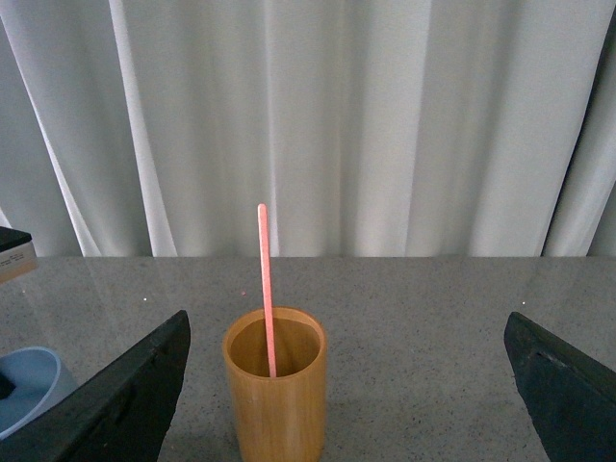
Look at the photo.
### Measuring the blue cup's sideways offset from the gripper along the camera's left-to-right axis, is it positive or negative?
negative

### Would a person facing the camera need to reach to their left to get the blue cup?
no

